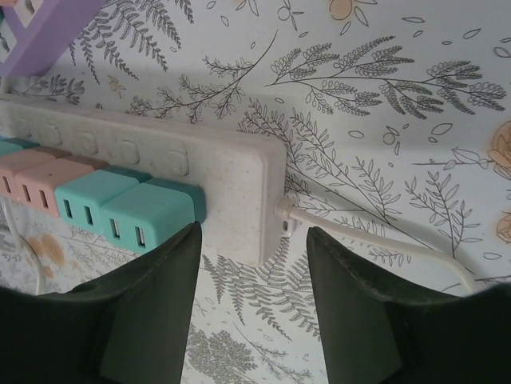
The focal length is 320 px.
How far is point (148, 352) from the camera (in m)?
0.079
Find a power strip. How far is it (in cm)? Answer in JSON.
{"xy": [238, 167], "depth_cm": 17.3}
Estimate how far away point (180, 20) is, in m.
0.192
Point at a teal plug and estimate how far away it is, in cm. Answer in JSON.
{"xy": [81, 198], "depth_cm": 17.9}
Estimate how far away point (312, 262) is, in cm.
13.2
